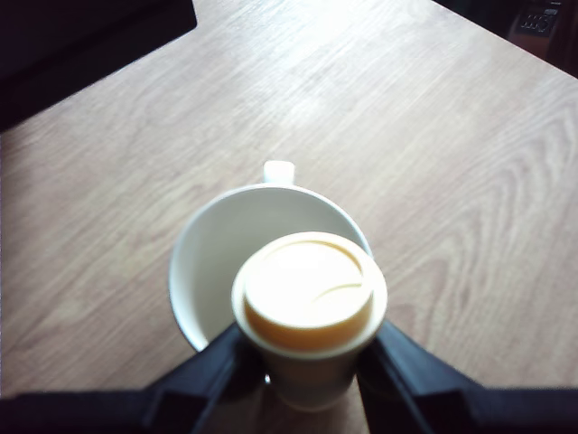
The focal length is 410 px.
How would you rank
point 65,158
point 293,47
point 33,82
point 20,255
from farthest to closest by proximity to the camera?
point 293,47
point 65,158
point 20,255
point 33,82

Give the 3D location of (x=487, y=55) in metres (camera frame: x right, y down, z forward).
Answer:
(0.169, -0.137, 0.350)

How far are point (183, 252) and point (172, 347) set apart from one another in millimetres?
81

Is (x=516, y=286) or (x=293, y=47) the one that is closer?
(x=516, y=286)

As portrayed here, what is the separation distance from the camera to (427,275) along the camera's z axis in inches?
9.91

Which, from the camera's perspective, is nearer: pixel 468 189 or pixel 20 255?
pixel 20 255

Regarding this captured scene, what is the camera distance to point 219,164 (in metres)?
0.282

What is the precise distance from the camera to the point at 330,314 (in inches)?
3.32

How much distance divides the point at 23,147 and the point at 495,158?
1.079 ft

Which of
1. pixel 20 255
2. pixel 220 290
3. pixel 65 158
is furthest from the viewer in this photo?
pixel 65 158

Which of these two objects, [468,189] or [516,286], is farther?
[468,189]

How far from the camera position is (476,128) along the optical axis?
31.0 centimetres

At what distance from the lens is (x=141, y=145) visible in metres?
0.286

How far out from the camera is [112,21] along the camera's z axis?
0.517ft

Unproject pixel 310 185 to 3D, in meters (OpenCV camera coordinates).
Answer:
(0.015, -0.021, 0.278)

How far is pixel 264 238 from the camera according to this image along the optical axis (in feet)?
0.697

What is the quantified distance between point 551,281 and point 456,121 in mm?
131

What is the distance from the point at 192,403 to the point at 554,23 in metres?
1.099

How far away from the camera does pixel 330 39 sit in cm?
34.9

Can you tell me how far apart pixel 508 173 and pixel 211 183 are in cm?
20.7

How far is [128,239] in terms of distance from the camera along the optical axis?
0.252 meters

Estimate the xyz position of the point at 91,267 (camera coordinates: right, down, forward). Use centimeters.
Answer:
(-11.5, 2.9, 24.2)

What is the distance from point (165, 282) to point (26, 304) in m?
0.076
